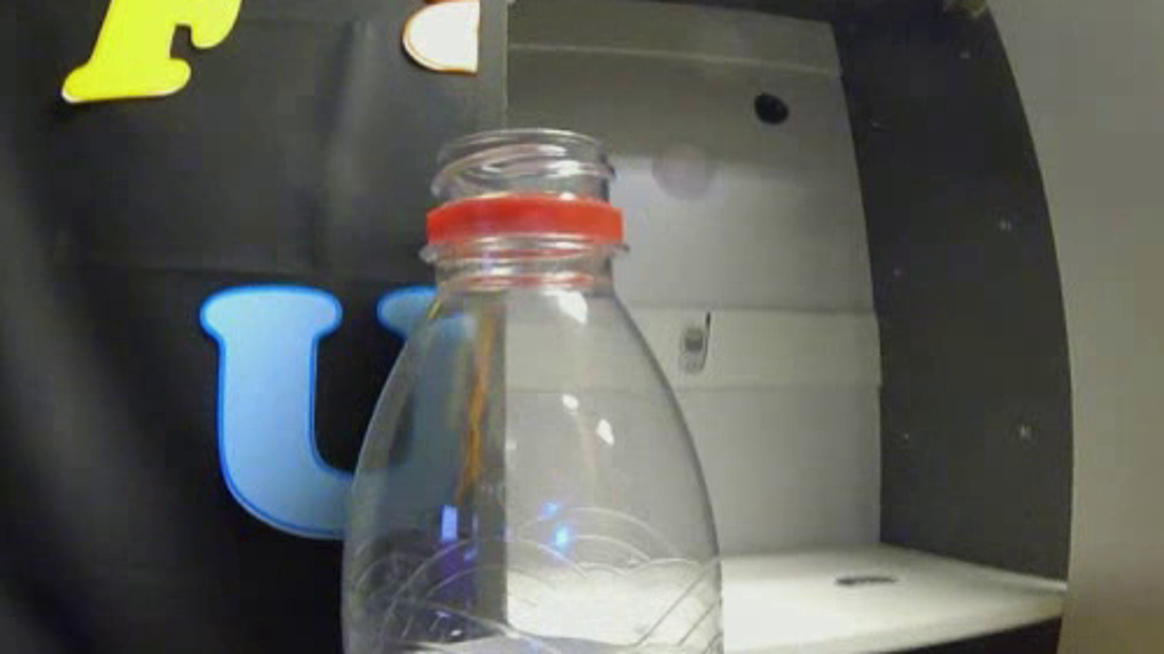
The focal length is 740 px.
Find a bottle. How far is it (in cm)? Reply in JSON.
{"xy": [531, 576], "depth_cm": 9.7}
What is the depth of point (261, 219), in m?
0.783
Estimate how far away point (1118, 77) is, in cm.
29.4
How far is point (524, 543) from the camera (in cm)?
9.8
